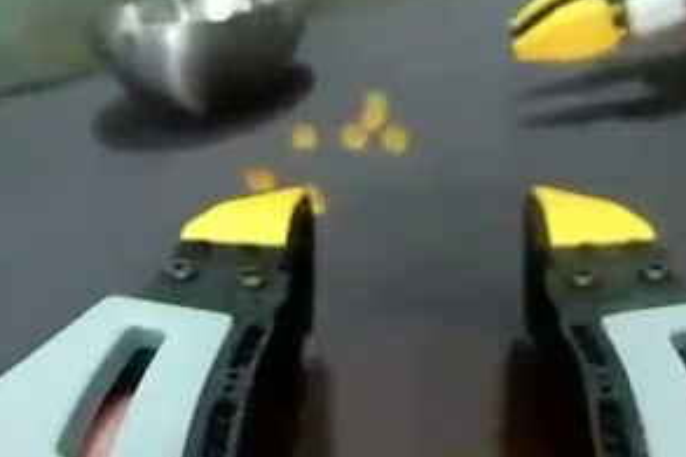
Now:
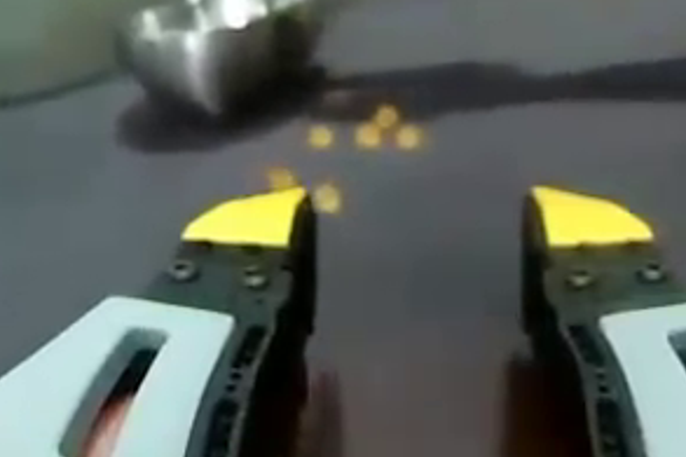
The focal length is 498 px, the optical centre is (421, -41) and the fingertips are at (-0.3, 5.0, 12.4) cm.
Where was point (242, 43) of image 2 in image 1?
[223, 38]
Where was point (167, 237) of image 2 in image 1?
[155, 236]
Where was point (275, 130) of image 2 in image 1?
[257, 128]
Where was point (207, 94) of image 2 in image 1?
[186, 91]
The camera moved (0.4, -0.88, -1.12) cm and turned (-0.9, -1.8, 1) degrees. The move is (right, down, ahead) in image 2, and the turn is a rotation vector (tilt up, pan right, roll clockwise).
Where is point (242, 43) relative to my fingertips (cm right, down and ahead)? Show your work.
Same point in image 1: (223, 38)
Lens distortion: too large to triangulate
Depth: about 32.8 cm
Right of the camera: about -12.5 cm
Down from the camera: about 5.9 cm
Offset = (right, down, depth) - fingertips = (-12.5, 5.9, 32.8) - (-0.3, 5.0, 12.4) = (-12.2, 0.9, 20.4) cm
Between the fingers? no
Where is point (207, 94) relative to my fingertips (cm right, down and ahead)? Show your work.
Same point in image 1: (186, 91)
Lens distortion: too large to triangulate
Depth: about 33.6 cm
Right of the camera: about -15.9 cm
Down from the camera: about 10.1 cm
Offset = (right, down, depth) - fingertips = (-15.9, 10.1, 33.6) - (-0.3, 5.0, 12.4) = (-15.6, 5.1, 21.2) cm
Between the fingers? no
